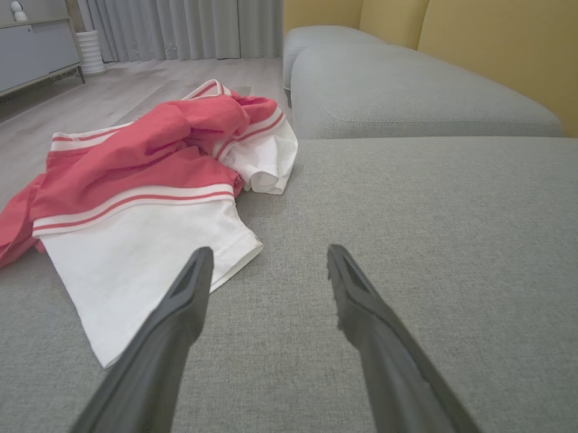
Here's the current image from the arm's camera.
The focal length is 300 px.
[request] 1.8 m — is the spot at column 413, row 56 closer than that to the camera? Reply YES or NO.
[reply] YES
[request] Tell me the distance between the camera and the spot at column 209, row 352. [metres] Round it.
[reply] 0.17 m
[request] For this image, is the camera closer to the spot at column 122, row 279 or not, when compared with the spot at column 247, row 92? Reply YES or NO.
[reply] YES
[request] Report the depth value at the spot at column 261, row 49. [metres] Round it.
[reply] 3.45 m
[request] Compare the spot at column 53, row 171 with the spot at column 271, row 189: which one is closer to the camera?
[reply] The spot at column 53, row 171
